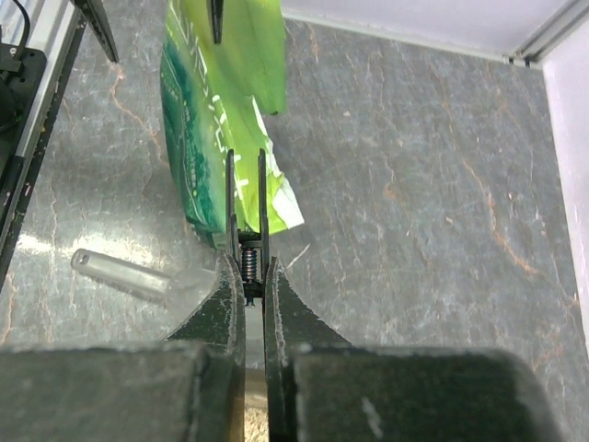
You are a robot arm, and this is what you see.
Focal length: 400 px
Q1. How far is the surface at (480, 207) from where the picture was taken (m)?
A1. 0.564

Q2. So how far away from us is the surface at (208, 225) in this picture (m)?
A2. 0.343

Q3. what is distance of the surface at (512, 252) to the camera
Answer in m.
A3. 0.551

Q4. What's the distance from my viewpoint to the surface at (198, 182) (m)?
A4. 0.343

